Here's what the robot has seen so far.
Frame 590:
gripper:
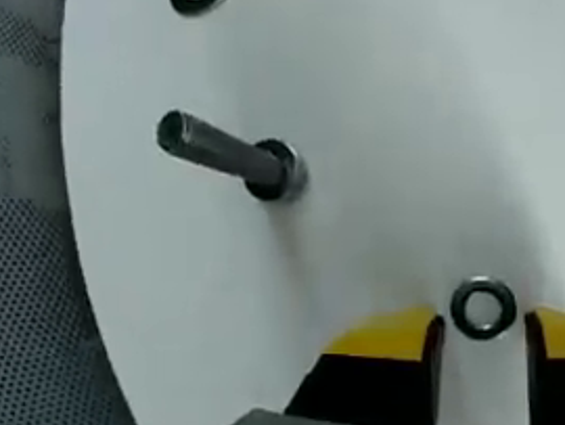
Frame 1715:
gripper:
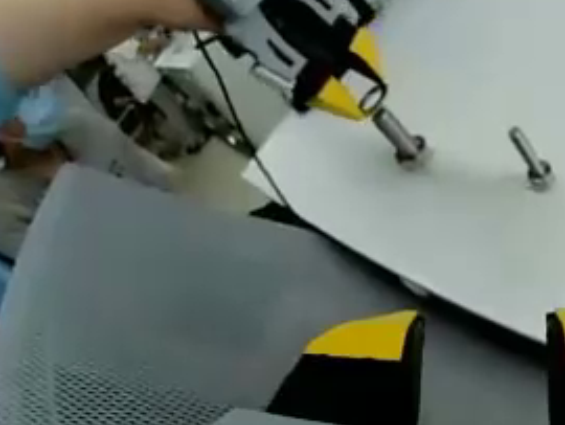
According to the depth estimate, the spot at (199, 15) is 30.0 centimetres from the camera.
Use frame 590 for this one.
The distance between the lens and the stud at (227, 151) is 10.9 centimetres.
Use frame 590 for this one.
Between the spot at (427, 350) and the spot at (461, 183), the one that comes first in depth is the spot at (427, 350).
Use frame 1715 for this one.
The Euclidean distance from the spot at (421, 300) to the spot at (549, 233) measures 11.7 centimetres.
